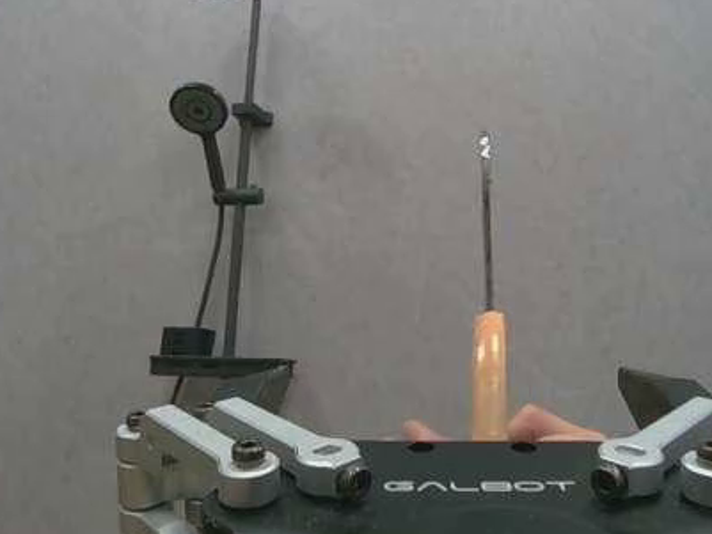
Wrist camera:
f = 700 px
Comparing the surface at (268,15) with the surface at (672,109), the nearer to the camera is the surface at (672,109).
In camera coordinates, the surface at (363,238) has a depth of 1.53 m.
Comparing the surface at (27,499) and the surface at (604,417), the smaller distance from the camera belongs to the surface at (604,417).
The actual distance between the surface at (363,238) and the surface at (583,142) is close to 0.52 m.
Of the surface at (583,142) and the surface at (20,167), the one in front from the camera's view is the surface at (583,142).
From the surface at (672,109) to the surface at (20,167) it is 1.55 m.
